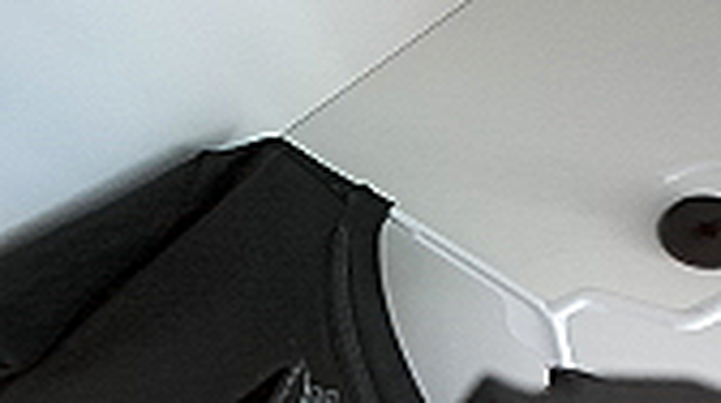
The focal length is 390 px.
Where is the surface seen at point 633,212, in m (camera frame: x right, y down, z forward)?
(0.162, 0.000, 0.223)

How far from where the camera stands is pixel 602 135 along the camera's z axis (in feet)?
0.829

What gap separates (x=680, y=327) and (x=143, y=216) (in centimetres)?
36.0

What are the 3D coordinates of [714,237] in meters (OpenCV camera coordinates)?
(0.188, 0.013, 0.200)

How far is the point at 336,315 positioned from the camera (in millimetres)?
234

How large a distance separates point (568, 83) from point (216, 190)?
28.6cm

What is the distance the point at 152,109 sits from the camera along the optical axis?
1.002 ft

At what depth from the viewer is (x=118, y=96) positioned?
28.7 centimetres

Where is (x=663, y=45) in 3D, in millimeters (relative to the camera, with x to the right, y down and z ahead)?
(217, -118, 270)

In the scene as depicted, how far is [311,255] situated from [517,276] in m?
0.130

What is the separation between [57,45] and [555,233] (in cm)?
34.1

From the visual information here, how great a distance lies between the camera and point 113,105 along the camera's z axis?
289mm

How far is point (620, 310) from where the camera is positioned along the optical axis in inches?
8.01

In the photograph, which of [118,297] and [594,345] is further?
[118,297]

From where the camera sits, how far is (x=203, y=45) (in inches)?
11.70

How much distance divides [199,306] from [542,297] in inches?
8.87

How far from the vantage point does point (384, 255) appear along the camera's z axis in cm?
26.7

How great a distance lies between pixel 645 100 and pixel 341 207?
0.215 meters

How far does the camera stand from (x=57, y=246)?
12.08 inches

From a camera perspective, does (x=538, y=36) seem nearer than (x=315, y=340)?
No
